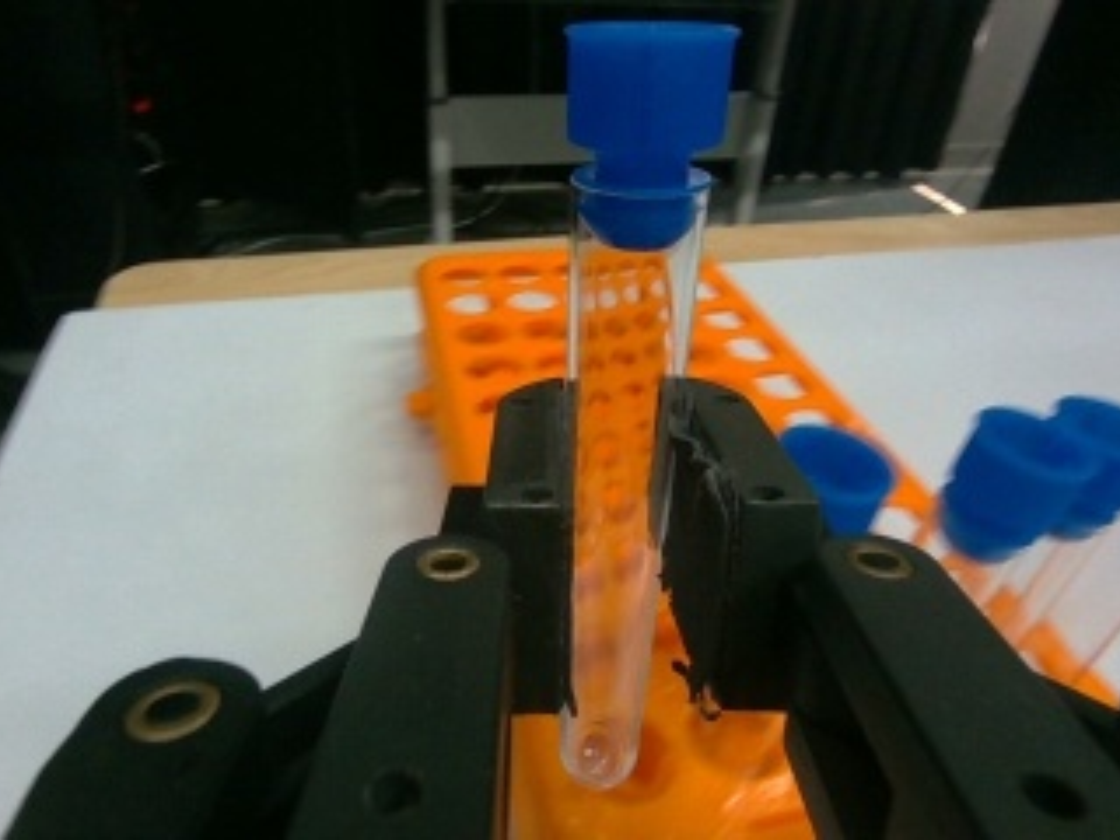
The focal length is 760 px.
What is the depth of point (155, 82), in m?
1.712
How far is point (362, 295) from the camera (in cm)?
38.5
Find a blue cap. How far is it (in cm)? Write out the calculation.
Pixel: (841, 463)
Opposite edges: (817, 424), (874, 520)
Apparent span = sqrt((874 - 817)^2 + (520 - 424)^2) = 112 px
True span: about 1.3 cm
Depth = focal length * true span / apparent span = 760 * 1.3 / 112 = 8.8 cm
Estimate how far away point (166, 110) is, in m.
1.736
